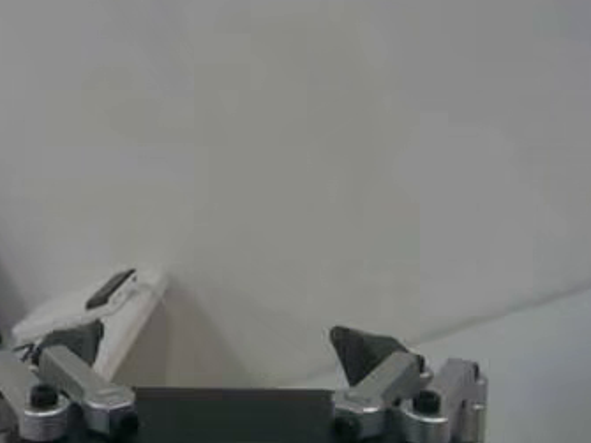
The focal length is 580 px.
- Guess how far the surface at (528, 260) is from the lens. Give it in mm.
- roughly 695 mm
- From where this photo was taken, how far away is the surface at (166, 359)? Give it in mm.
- roughly 779 mm
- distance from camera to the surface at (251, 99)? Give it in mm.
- roughly 678 mm
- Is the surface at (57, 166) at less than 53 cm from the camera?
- nope
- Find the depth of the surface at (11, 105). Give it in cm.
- roughly 71.0 cm
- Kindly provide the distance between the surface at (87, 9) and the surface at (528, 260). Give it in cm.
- roughly 58.7 cm
